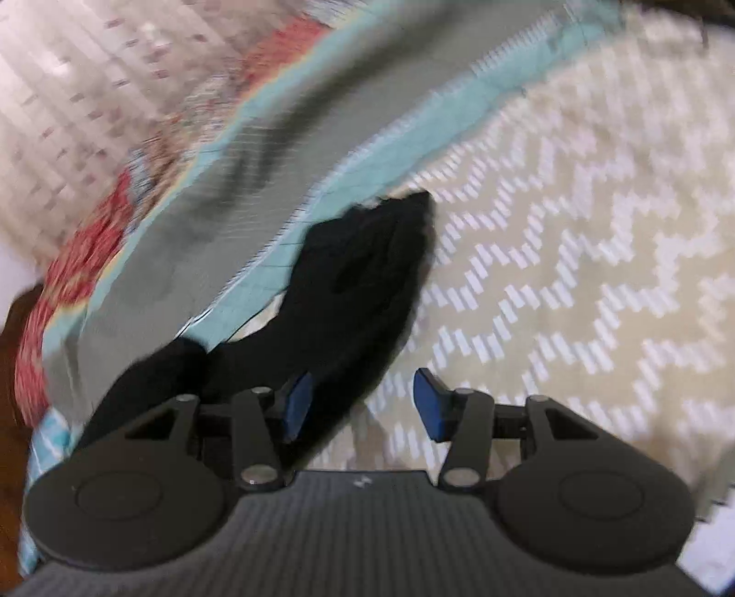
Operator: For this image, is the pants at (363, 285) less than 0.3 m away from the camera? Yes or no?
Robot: yes
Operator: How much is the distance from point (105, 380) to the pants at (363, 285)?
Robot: 664 mm
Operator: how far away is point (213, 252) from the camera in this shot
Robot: 460 mm
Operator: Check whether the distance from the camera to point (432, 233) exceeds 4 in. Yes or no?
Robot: yes
